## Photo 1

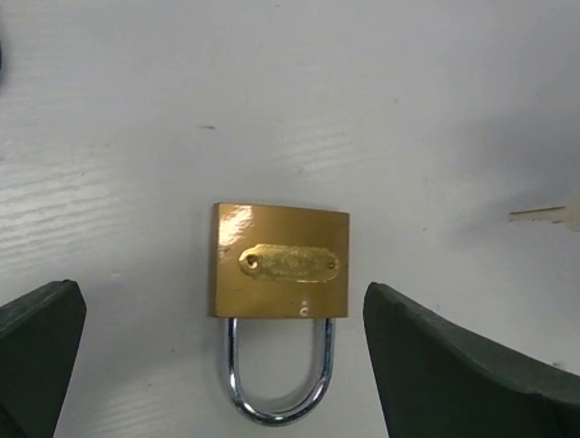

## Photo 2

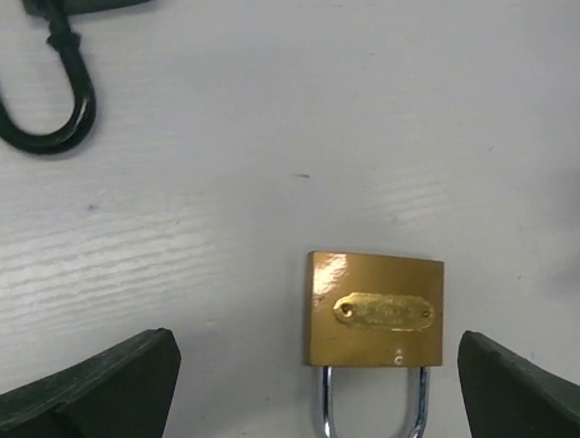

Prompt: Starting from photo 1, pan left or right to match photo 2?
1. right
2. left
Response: 2. left

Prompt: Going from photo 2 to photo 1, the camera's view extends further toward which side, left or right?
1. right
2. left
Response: 1. right

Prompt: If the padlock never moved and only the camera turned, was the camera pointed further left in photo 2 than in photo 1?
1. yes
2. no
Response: 1. yes

